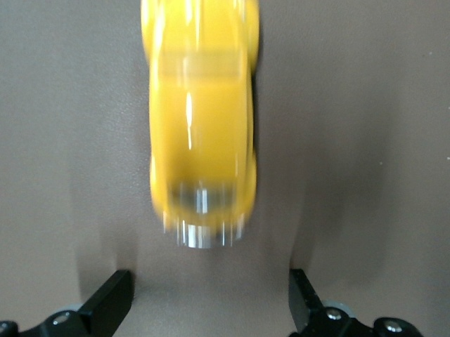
(1) To point my fingers straight at the yellow beetle car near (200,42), up or down in my image?
Solution: Up
